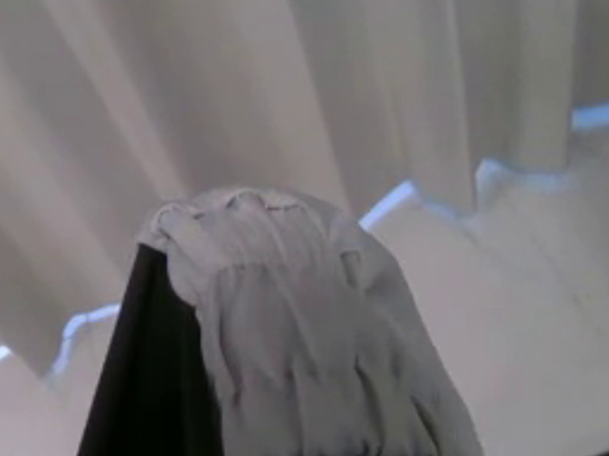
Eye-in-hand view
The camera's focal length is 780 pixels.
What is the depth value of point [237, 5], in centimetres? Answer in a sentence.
Measured from the camera, point [237, 5] is 105.6 cm away.
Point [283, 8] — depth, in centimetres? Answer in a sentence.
In this image, the depth of point [283, 8] is roughly 107.1 cm.
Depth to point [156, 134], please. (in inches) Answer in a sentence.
In this image, the depth of point [156, 134] is roughly 43.9 in.
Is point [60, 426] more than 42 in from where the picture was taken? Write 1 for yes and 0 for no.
1
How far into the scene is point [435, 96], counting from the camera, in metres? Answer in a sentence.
Seen from the camera, point [435, 96] lies at a depth of 1.260 m.
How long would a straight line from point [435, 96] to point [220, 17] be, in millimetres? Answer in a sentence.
Point [435, 96] and point [220, 17] are 376 mm apart.
